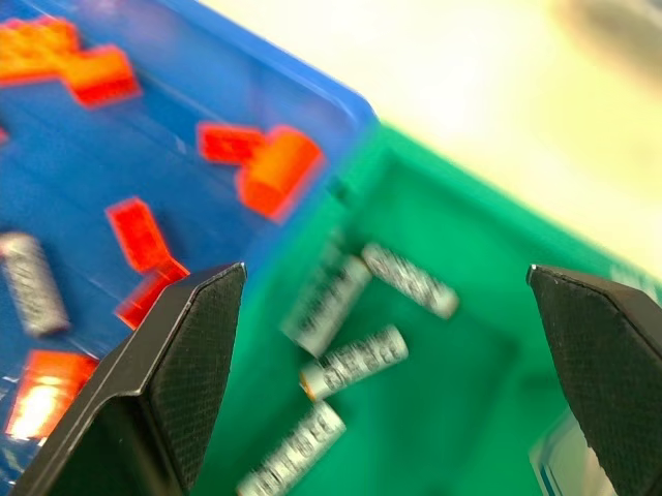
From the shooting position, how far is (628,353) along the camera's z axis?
2.61 inches

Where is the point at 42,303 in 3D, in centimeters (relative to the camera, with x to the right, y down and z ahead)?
(-12.4, 2.5, 17.7)

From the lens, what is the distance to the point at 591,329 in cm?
7.6

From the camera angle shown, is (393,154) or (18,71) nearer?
(393,154)

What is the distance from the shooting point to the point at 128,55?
225mm

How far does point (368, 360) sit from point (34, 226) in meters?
0.172

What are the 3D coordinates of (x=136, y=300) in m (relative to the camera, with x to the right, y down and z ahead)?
(-0.085, 0.024, 0.182)

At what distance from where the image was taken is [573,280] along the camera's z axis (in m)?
0.083

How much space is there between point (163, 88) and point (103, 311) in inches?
4.83

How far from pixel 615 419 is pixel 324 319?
126mm

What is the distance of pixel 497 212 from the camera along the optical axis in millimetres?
141

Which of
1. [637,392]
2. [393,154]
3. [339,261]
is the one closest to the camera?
[637,392]

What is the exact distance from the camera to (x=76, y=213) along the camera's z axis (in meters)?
0.199

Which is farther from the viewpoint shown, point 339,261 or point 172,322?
point 339,261

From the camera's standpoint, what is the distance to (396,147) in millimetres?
148

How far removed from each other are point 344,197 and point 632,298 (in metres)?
0.090

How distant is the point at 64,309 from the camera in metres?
0.183

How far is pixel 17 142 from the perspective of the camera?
209 millimetres

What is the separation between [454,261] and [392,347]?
0.048 m

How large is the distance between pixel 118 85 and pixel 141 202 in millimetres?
71

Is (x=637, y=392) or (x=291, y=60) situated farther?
(x=291, y=60)

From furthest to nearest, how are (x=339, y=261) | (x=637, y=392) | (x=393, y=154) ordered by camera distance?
(x=339, y=261) → (x=393, y=154) → (x=637, y=392)

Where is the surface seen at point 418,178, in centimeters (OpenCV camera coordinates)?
(3.5, -2.6, 15.2)
